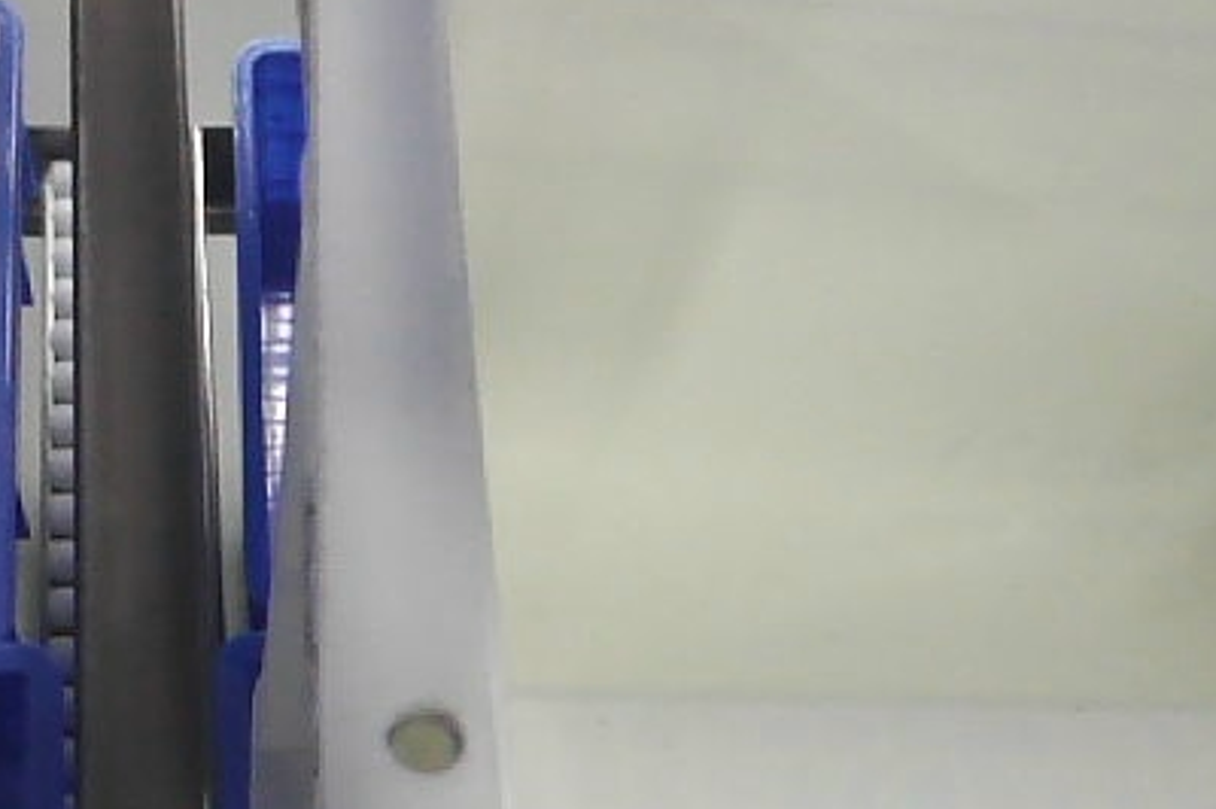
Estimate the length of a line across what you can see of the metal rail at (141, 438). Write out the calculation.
Physical size ~ 3.8 cm
Edges: (80, 439), (208, 438)
Size in the image = sqrt((208 - 80)**2 + (439 - 438)**2) = 128 px
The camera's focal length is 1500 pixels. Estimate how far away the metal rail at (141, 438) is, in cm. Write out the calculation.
Distance = focal length * physical size / size in the image = 1500 * 3.8 / 128 = 44.5 cm
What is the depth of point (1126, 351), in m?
0.279
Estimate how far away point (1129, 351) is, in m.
0.279
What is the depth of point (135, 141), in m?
0.516
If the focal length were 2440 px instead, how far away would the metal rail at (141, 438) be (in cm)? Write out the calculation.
Distance = focal length * physical size / size in the image = 2440 * 3.8 / 128 = 72.4 cm
